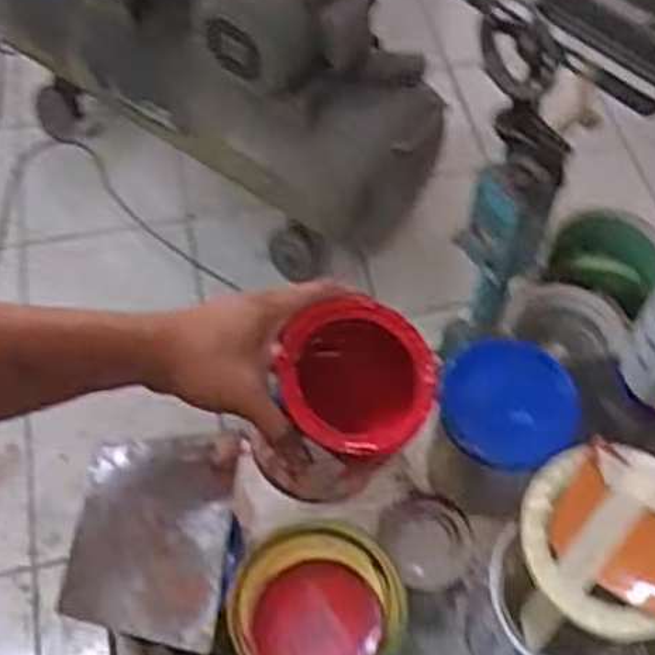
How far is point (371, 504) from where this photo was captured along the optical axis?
75.6 cm

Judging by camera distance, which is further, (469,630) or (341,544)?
(469,630)

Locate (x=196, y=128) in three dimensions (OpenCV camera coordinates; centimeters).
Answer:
(-22.3, -33.9, 160.0)

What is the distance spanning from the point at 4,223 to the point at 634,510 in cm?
162.2

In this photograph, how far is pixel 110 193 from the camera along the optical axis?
6.265ft

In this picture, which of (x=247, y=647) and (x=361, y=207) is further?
(x=361, y=207)

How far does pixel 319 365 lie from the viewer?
2.795 ft

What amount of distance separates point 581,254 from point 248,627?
117.7 centimetres

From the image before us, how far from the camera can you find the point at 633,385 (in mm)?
805

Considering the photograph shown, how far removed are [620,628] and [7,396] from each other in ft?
1.133

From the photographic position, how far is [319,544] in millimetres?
595

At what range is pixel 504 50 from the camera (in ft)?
2.731

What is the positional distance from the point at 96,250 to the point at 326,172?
53.3 cm

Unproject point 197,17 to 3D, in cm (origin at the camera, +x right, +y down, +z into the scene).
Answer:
(-19.2, -45.9, 138.0)

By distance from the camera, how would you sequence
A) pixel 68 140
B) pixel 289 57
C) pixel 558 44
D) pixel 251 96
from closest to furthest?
1. pixel 558 44
2. pixel 289 57
3. pixel 251 96
4. pixel 68 140

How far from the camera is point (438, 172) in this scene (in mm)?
2023

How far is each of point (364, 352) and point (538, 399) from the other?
20.2 cm

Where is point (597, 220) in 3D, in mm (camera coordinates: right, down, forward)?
(471, -186, 1602)

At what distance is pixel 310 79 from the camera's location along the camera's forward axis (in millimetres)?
1404

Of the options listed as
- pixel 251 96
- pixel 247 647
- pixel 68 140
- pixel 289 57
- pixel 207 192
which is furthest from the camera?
pixel 68 140

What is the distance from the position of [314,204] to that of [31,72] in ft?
2.517

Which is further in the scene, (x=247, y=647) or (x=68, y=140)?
(x=68, y=140)

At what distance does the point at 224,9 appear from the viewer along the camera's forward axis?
1.315m
